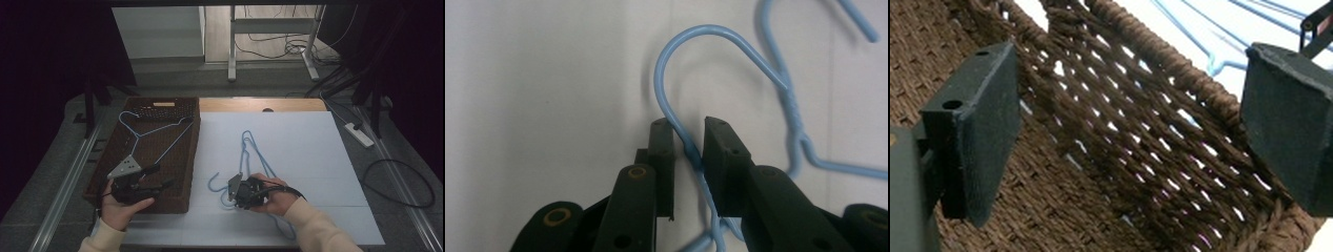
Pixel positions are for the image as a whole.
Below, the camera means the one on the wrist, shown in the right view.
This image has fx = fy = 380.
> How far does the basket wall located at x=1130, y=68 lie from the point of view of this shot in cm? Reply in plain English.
The basket wall located at x=1130, y=68 sits about 17.2cm away.
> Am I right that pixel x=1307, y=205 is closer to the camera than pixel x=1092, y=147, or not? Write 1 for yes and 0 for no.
1
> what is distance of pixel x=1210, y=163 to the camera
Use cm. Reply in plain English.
Close to 15.7cm.
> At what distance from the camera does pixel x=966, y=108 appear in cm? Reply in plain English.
The camera is 7.5cm from pixel x=966, y=108.
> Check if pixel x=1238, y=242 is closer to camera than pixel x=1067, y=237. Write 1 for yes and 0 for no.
1
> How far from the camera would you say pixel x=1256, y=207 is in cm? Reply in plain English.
Roughly 14.6cm from the viewpoint.
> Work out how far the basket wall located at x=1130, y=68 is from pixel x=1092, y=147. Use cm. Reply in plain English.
About 6.7cm, straight-line.
